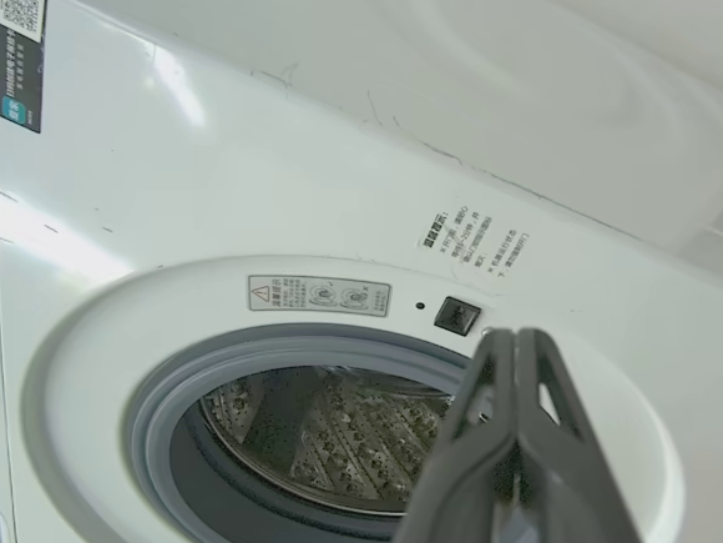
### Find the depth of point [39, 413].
Somewhere near 19 in.

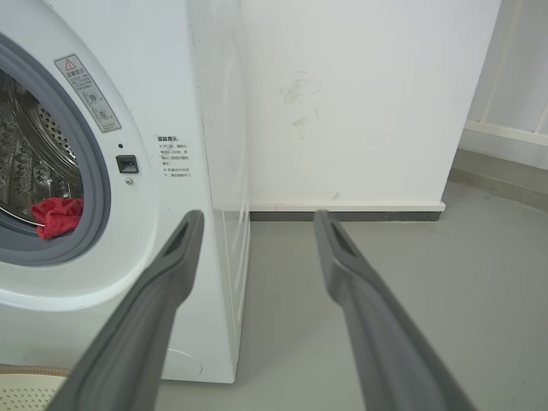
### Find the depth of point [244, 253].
Somewhere near 28 in.

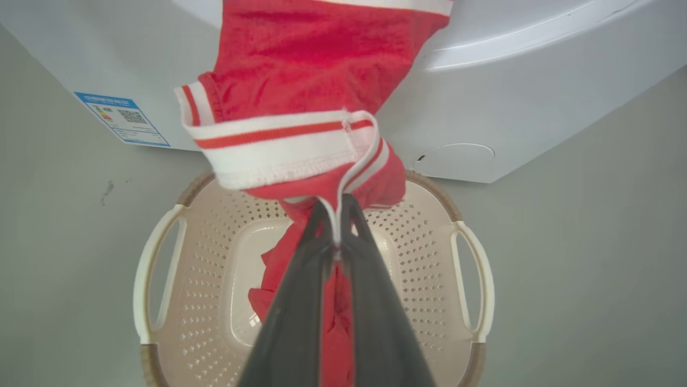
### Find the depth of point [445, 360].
Somewhere near 10 in.

